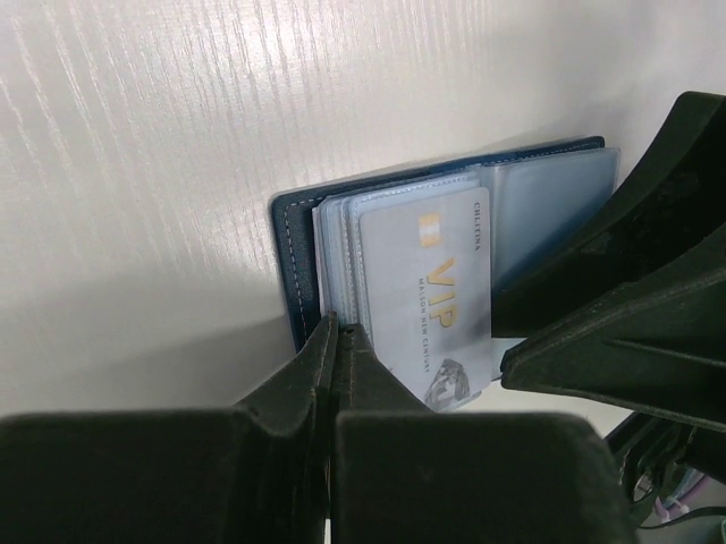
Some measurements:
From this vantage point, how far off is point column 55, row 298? About 108 mm.
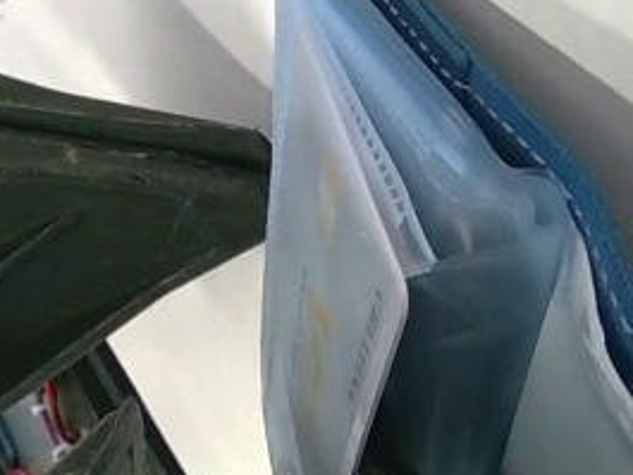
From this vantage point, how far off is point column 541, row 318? About 104 mm.
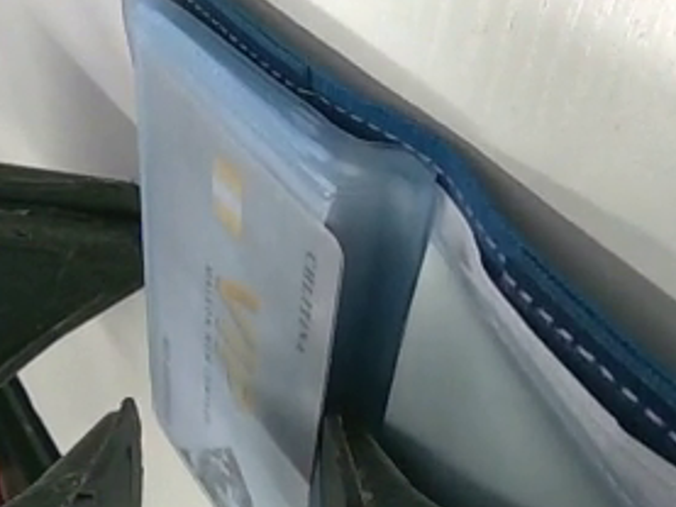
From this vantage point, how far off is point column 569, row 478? About 101 mm.
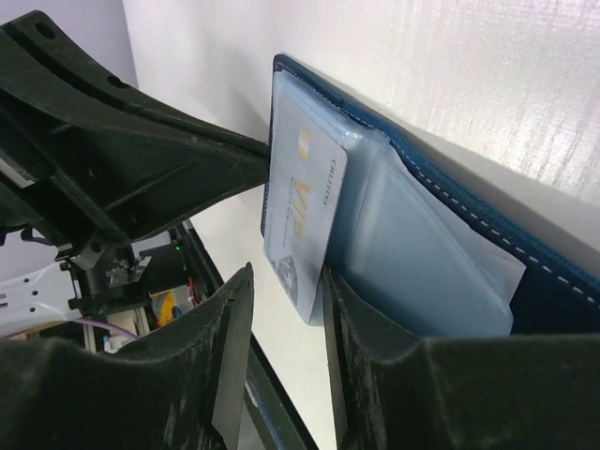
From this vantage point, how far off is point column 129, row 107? About 162 mm.
